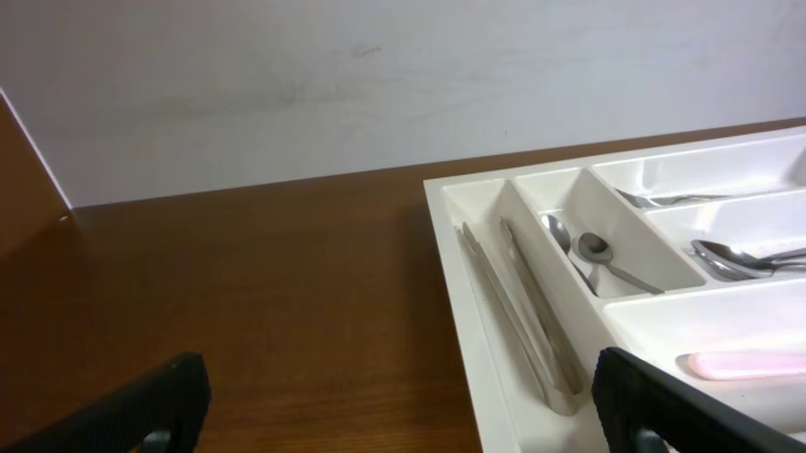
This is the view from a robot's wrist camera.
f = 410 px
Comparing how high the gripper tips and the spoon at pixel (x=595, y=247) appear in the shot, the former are lower.
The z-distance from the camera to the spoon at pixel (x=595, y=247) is 381 mm.
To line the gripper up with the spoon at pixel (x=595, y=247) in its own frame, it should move 179 mm to the right and 112 mm down.
